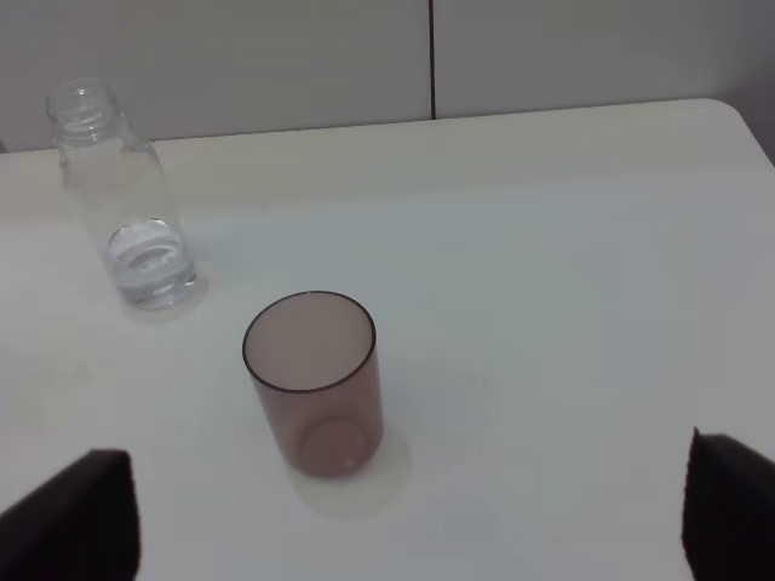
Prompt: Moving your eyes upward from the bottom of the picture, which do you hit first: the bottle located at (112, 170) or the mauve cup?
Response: the mauve cup

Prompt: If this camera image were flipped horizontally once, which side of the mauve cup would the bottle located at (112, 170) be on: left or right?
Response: right

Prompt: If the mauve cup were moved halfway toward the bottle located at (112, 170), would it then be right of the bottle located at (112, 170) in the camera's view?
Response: yes

